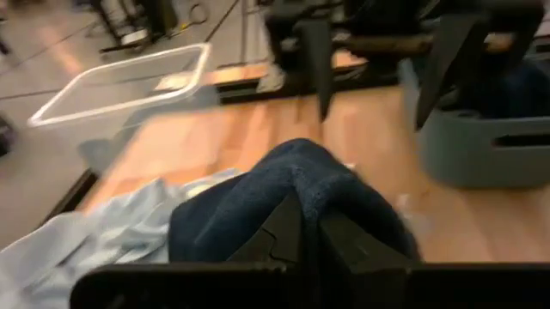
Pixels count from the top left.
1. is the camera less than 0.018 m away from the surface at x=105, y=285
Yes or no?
No.
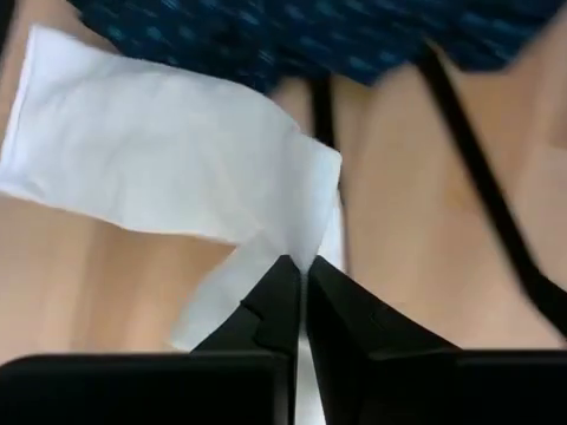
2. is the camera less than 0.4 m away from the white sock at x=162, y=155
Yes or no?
Yes.
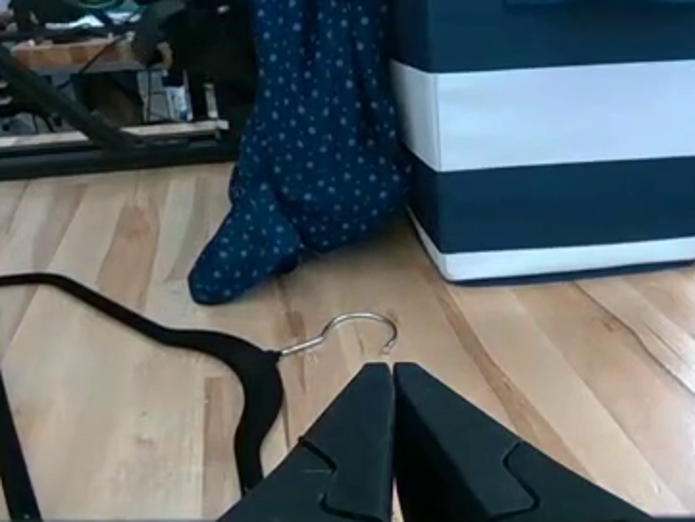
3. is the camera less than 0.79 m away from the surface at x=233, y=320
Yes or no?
Yes.
